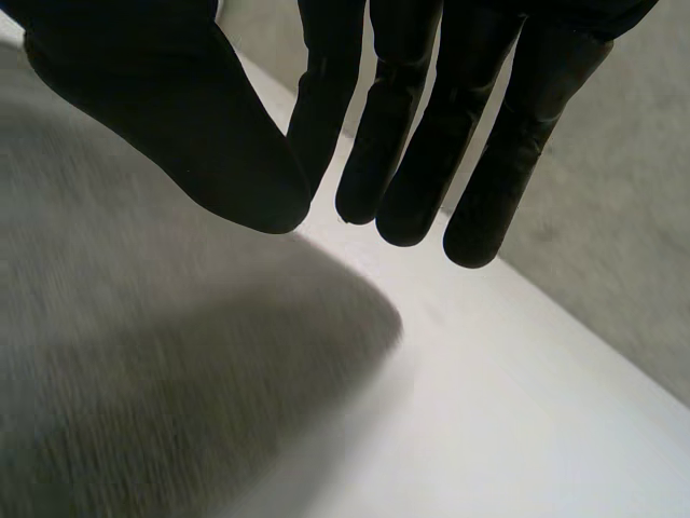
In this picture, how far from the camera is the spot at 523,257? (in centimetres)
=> roughly 65 centimetres
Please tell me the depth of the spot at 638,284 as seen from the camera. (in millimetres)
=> roughly 578 millimetres
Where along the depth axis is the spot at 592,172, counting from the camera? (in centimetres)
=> roughly 59 centimetres
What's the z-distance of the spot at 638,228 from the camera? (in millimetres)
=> roughly 569 millimetres
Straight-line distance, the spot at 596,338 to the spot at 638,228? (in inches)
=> roughly 6 inches
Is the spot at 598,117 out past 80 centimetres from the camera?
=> no
